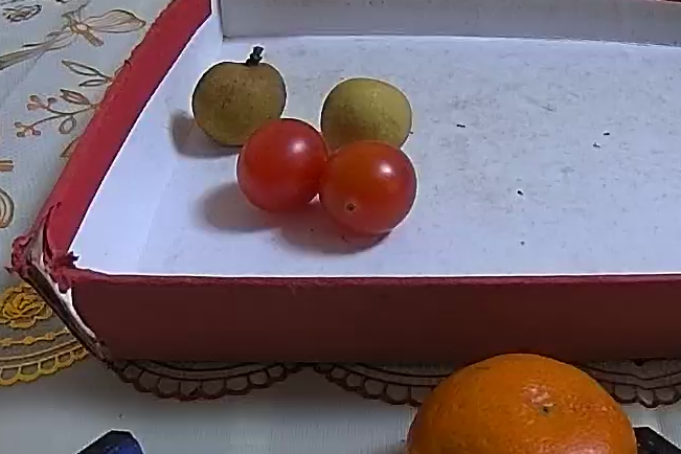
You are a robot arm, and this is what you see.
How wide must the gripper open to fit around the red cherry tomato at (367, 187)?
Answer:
To grasp the red cherry tomato at (367, 187), the gripper must open about 0.025 m.
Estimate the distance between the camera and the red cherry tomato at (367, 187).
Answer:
The image puts the red cherry tomato at (367, 187) at a depth of 0.203 m.
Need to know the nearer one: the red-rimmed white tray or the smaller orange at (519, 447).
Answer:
Comparing how far the red-rimmed white tray and the smaller orange at (519, 447) are from the camera, the nearer is the smaller orange.
